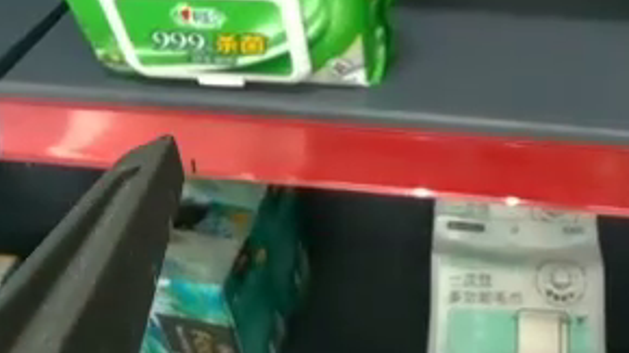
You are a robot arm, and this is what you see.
### in the picture how much farther away the point at (391, 215) is than the point at (538, 308)
(in cm) Leave out the unit.
13.6

### How far into the scene is the point at (278, 178), counting from the camera (cm)? Leave out the unit.
43.4

### What's the length of the vector from the point at (237, 46) to the point at (398, 271) (cm)? Leave out the unit.
44.5

### Between the point at (384, 83) and the point at (9, 42), how far is it (cm)? Leave out the unit.
25.0

### What's the camera depth reading for the point at (398, 271) (cm)? Leave out the unit.
80.0

